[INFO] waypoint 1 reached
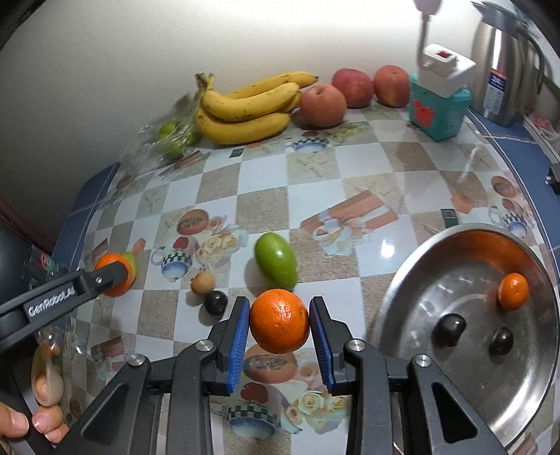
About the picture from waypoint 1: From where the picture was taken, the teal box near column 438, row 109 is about 22.2 centimeters away.
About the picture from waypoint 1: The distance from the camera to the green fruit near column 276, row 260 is 19.6 centimeters.
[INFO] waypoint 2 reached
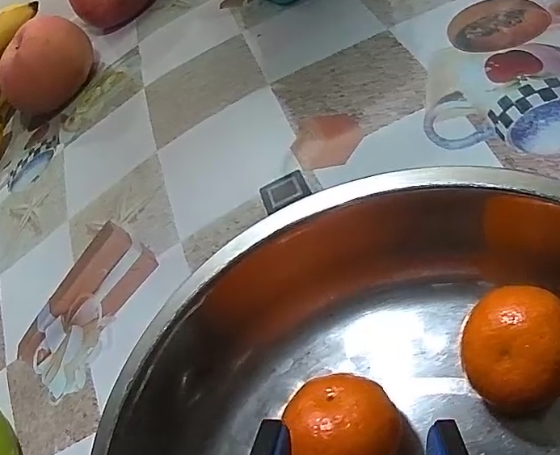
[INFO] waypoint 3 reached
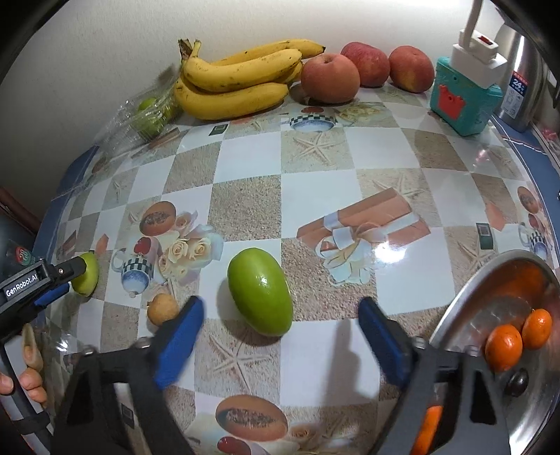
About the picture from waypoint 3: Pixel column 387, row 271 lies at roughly 13.7 centimeters from the camera.
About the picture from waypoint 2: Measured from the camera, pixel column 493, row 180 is 14.1 centimeters away.
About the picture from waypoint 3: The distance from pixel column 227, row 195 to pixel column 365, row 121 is 16.9 centimeters.
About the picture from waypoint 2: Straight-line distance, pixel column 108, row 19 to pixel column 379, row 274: 30.2 centimeters.
